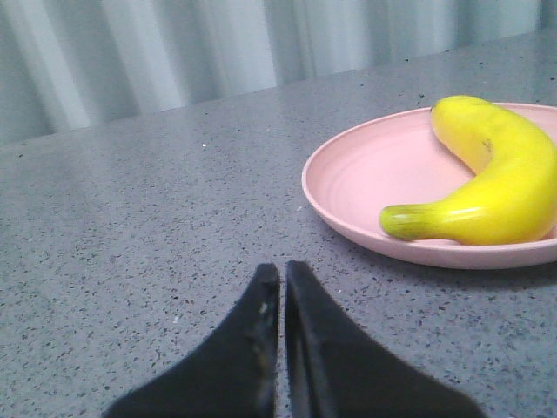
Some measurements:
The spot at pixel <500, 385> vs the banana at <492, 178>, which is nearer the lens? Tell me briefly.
Should be the spot at pixel <500, 385>.

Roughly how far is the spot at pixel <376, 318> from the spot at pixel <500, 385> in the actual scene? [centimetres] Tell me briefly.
Just about 5.7 cm.

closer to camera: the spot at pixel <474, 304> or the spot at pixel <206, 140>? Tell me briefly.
Looks like the spot at pixel <474, 304>.

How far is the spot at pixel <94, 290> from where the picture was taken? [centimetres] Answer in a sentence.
I'd estimate 26.5 cm.

